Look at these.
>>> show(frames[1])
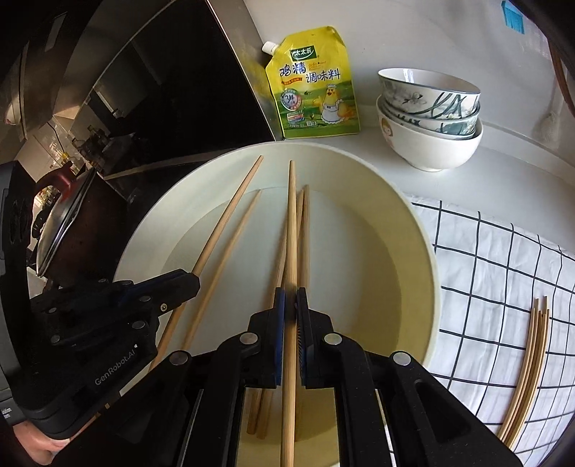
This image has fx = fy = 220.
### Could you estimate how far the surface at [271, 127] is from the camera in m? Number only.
0.301

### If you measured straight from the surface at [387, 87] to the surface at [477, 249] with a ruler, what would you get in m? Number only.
0.182

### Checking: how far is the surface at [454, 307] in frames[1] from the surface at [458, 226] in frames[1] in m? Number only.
0.081

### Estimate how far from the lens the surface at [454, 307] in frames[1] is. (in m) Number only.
0.152

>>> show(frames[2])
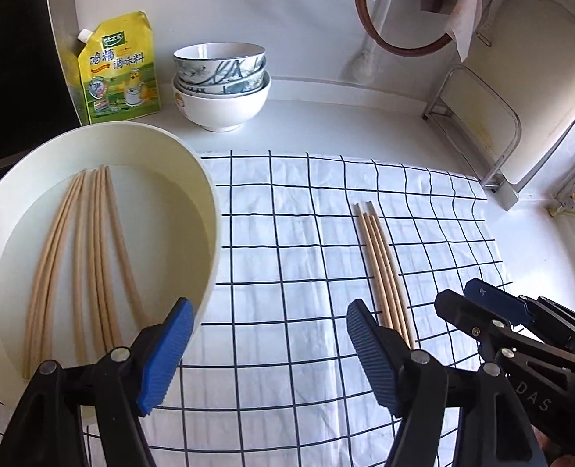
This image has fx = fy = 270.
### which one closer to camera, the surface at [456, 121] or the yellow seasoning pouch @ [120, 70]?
yellow seasoning pouch @ [120, 70]

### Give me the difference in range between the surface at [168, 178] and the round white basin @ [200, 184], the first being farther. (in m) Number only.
0.042

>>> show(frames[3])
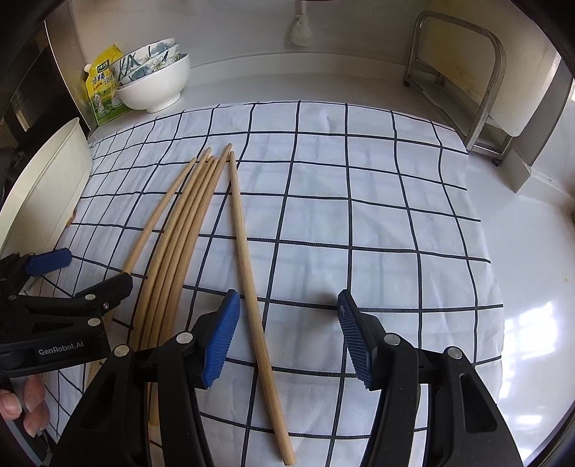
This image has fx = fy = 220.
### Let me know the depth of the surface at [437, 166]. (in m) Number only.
0.170

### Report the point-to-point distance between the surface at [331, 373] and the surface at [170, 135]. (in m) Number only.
0.274

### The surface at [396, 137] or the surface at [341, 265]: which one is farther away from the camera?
surface at [396, 137]

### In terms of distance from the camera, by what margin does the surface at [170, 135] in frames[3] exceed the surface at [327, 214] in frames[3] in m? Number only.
0.065

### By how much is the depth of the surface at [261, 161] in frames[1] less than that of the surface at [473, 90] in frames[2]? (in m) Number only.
0.142

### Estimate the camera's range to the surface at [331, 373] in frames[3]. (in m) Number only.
0.100

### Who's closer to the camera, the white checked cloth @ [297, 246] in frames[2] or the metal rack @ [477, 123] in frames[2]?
white checked cloth

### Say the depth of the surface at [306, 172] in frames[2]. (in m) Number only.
0.322

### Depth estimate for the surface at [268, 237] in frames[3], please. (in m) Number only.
0.145

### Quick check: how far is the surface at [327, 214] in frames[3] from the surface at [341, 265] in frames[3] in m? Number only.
0.038

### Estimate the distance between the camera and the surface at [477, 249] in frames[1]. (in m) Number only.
0.159

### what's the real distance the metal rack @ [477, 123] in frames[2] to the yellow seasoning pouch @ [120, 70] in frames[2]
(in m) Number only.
0.614

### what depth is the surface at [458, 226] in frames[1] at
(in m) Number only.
0.173

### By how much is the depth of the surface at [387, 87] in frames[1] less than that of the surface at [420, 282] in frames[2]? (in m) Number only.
0.124

